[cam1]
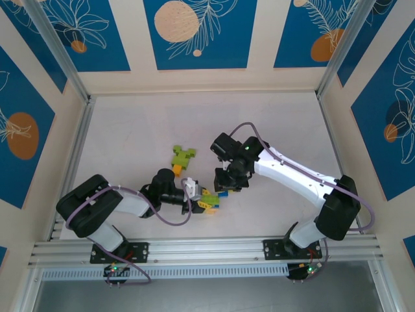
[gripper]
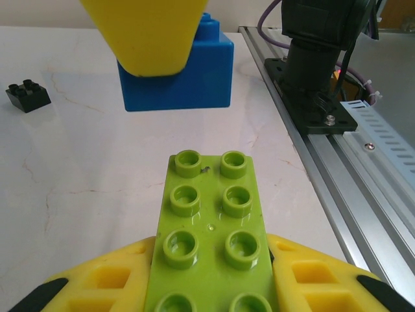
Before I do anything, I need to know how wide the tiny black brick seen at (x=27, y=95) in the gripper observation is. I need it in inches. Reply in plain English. Something like 1.5 inches.
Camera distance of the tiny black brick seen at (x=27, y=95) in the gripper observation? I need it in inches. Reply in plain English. Roughly 11.3 inches from the viewpoint.
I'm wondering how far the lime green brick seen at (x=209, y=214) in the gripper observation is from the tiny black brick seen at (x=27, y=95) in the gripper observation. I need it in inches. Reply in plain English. Close to 12.1 inches.
